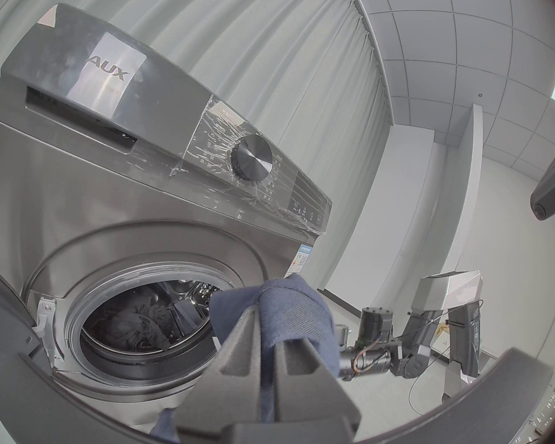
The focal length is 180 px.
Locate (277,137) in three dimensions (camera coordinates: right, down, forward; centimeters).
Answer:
(0.3, -47.8, 94.7)

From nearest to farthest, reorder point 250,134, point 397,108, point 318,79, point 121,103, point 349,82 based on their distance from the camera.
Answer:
point 121,103 → point 250,134 → point 318,79 → point 349,82 → point 397,108

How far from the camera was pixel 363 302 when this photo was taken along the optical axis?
88.92 inches

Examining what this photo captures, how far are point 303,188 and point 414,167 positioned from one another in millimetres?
2816

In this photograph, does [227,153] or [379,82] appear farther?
[379,82]

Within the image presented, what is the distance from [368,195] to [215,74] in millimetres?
2504

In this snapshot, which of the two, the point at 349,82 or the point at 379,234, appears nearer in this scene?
the point at 349,82

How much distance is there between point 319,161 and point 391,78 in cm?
187.0

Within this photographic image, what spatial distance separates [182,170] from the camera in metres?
0.171

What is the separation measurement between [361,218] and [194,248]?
102.83 inches

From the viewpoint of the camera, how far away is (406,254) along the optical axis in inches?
84.43

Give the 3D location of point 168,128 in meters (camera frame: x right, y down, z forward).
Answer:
(-0.104, -0.090, 0.141)

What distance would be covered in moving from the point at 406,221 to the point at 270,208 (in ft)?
8.529

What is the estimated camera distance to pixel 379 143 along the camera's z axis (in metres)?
2.266

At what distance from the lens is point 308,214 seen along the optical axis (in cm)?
38.0

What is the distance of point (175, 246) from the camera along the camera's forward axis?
0.692ft

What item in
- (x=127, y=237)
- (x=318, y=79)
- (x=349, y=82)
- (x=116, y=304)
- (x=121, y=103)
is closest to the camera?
(x=121, y=103)

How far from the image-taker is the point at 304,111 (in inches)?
39.90

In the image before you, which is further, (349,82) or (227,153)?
(349,82)

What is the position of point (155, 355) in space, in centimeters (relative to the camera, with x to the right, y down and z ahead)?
(-28.2, 32.5, 30.9)

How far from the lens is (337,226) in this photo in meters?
2.000

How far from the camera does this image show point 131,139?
0.409 feet

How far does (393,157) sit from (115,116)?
311.1cm
